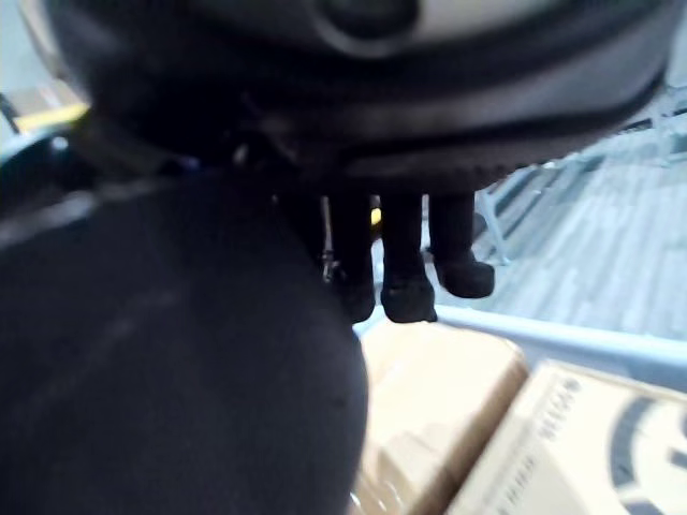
How far does the spot at <447, 396> lie from the point of view of this shot?
Answer:
approx. 8.8 inches
For this image, determine the depth of the spot at <340, 446>.
Answer:
approx. 2.6 inches
In this picture, how far from the camera is the spot at <651, 425>?
Answer:
approx. 6.5 inches
Need depth of the spot at <391, 243> from the camera.
Answer:
approx. 4.1 inches
Compute the depth of the spot at <298, 292> in camera coordinates.
Answer:
approx. 2.5 inches
What is the depth value of the spot at <478, 366>?
Answer:
approx. 9.3 inches
